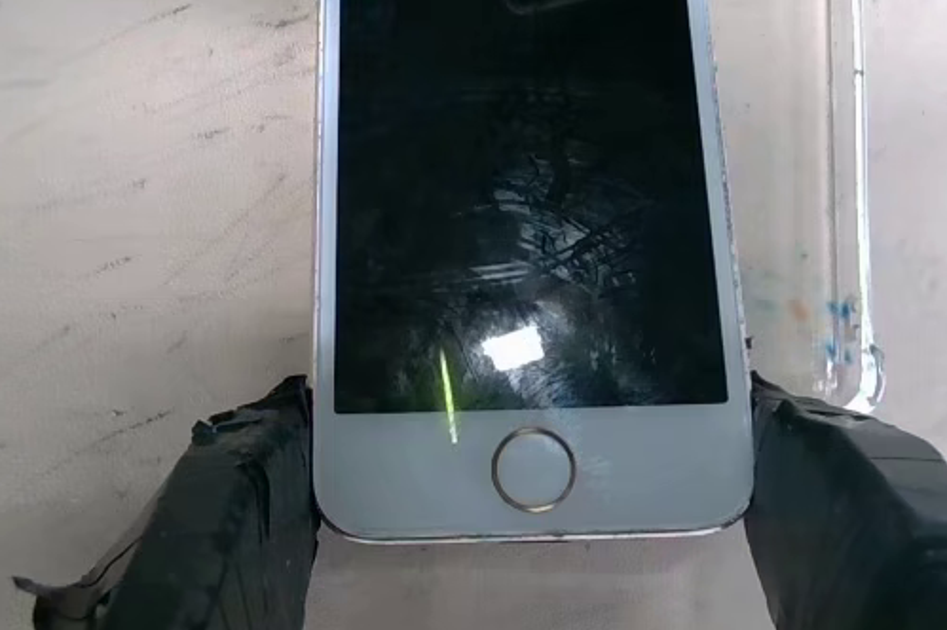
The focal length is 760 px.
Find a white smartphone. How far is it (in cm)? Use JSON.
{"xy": [530, 369], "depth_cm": 9.2}
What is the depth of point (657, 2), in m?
0.102
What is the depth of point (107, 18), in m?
0.108
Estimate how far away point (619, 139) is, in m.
0.098
